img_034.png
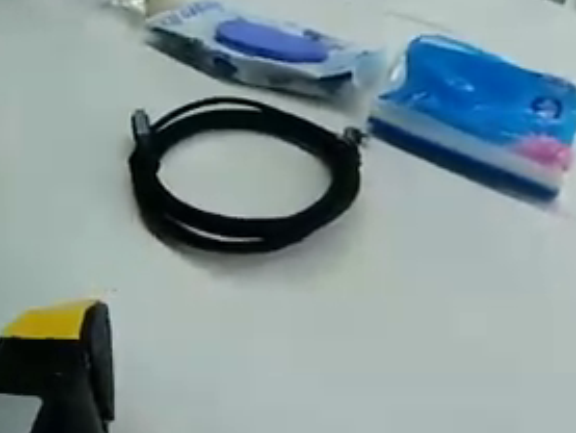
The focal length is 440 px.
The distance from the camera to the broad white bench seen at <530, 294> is 18.4 cm.
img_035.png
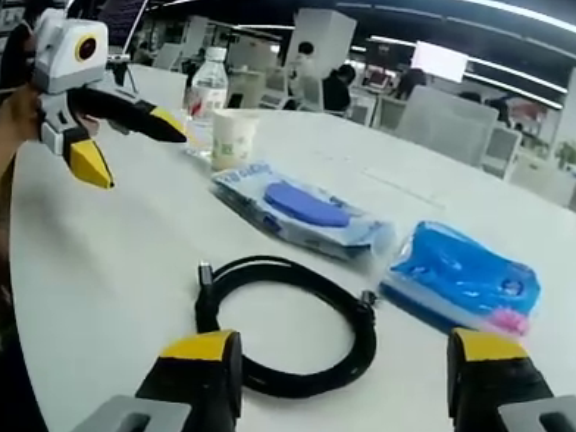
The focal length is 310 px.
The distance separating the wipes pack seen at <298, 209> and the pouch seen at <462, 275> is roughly 18.4 cm.
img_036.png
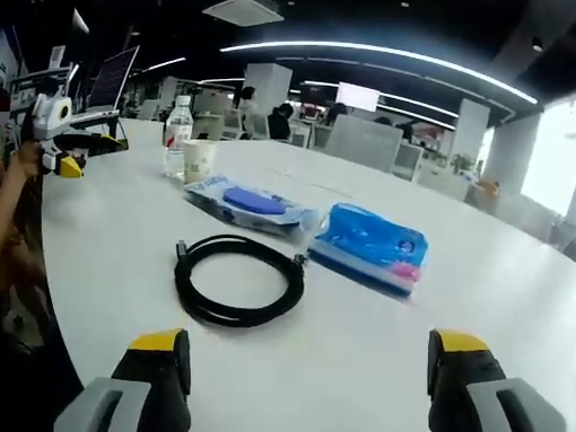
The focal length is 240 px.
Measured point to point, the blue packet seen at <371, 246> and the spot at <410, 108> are 539.6 cm apart.
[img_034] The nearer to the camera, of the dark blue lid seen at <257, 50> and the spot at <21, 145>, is the spot at <21, 145>.
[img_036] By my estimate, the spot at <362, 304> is 21.8 cm from the camera.
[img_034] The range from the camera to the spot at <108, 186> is 22.6 cm.
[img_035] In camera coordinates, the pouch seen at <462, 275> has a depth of 23.5 cm.
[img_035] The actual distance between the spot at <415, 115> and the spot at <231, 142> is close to 124.9 cm.
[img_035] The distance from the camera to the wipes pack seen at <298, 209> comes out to 34.4 cm.
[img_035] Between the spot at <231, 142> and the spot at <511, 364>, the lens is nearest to the spot at <511, 364>.
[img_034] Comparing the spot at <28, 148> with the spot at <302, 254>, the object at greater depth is the spot at <28, 148>.
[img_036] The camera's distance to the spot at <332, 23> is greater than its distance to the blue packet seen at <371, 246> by 266.4 cm.
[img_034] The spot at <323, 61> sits 35.2 cm from the camera.
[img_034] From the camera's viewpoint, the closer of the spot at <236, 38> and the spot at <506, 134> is the spot at <506, 134>.
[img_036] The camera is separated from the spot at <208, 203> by 35.7 cm.
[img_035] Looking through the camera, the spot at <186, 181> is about 40.0 cm away.
